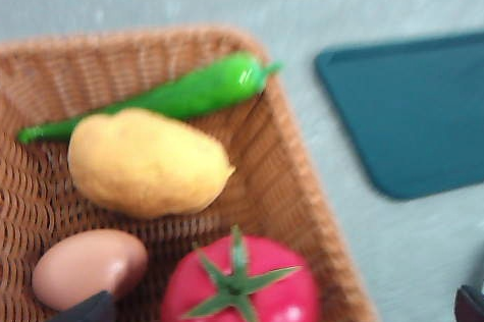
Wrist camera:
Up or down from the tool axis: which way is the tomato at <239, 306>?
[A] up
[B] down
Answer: [B]
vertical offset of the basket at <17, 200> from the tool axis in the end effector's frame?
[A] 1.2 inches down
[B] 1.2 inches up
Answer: [A]
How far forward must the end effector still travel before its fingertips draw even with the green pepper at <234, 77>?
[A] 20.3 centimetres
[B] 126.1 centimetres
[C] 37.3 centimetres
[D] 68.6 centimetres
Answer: [A]
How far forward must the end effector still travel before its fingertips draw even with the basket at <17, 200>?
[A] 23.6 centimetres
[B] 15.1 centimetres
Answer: [B]
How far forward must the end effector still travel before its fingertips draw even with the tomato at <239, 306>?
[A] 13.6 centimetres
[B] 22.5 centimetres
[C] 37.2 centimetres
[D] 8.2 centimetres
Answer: [D]
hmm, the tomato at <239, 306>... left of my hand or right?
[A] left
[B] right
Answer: [A]
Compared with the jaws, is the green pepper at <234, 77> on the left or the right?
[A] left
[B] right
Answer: [A]
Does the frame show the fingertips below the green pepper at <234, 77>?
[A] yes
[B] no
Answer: [A]
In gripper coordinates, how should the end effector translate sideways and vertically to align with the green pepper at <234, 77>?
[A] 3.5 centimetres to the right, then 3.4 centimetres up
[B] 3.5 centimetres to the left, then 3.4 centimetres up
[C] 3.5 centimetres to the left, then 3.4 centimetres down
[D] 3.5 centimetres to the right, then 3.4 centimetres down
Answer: [B]
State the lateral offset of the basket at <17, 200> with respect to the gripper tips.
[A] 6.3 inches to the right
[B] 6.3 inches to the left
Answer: [B]
